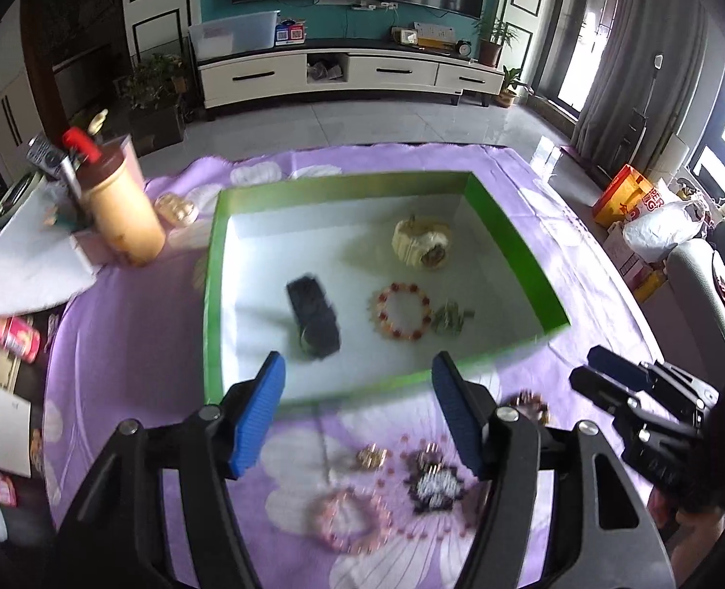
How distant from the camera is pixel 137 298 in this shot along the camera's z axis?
257 millimetres

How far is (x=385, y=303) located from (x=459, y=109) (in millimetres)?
2062

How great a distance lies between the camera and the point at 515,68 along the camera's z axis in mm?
1714

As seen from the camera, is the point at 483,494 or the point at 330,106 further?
the point at 330,106

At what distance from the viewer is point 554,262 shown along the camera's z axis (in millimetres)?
340

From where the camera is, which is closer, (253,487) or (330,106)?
(253,487)

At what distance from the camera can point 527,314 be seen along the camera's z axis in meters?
0.25

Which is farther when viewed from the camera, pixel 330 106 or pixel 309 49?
pixel 330 106

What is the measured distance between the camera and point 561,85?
1.80 metres

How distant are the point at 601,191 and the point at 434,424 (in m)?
2.07

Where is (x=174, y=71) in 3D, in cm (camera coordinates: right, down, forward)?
(-106.5, -124.4, 104.0)

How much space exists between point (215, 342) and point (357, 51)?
177.3 cm

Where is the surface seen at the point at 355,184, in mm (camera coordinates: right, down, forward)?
(-7, -112, 286)

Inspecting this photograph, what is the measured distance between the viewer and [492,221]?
11.29 inches

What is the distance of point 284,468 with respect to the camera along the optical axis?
0.641 feet

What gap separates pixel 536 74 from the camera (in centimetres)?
179.6

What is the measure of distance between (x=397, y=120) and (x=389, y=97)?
33.7 cm
